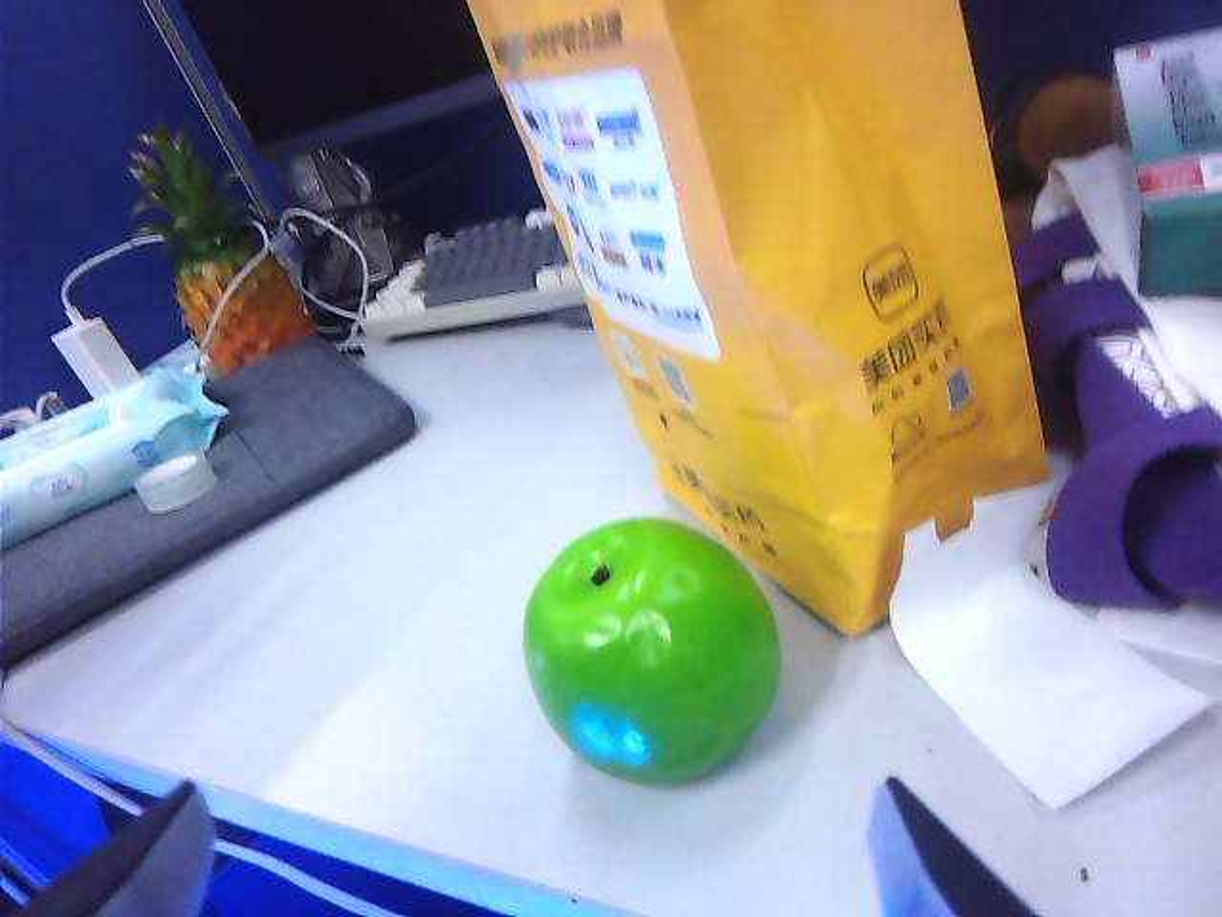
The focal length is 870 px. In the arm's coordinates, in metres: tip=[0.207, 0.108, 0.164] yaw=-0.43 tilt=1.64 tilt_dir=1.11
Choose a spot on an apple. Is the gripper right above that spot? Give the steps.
Apple: at (652, 650)
Where the gripper would land: below the picture
Gap right in the picture ≈ -0.014 m
Gap up in the picture ≈ 0.131 m
Picture right, in the arm's axes = (cos(yaw), sin(yaw)) = (cos(-0.43), sin(-0.43)) = (0.909, -0.417)
Picture up, in the arm's axes = (-sin(yaw), cos(yaw)) = (0.417, 0.909)
Move = gap right × picture right + gap up × picture up = -0.014 × (0.909, -0.417) + 0.131 × (0.417, 0.909) = (0.042, 0.125) m
Goal = tip + move = (0.207, 0.108) + (0.042, 0.125) = (0.249, 0.233) m
Distance to move = √(0.042² + 0.125²) = 0.132 m
Lined up (within 0.02 m)? 0.132 ≥ 0.02, so no
